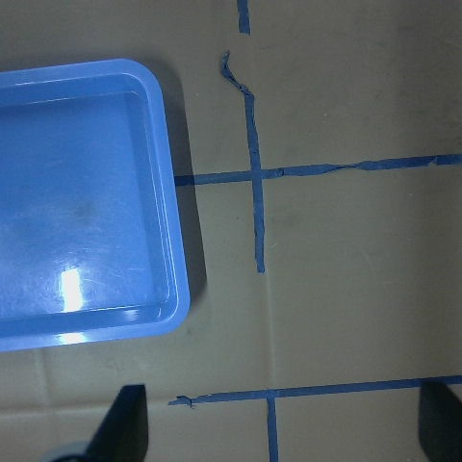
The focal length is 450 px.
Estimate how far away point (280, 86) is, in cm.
43.7
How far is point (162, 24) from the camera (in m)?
0.427
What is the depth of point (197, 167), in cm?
45.1
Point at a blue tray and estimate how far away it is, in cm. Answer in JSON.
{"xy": [53, 192], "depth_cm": 45.5}
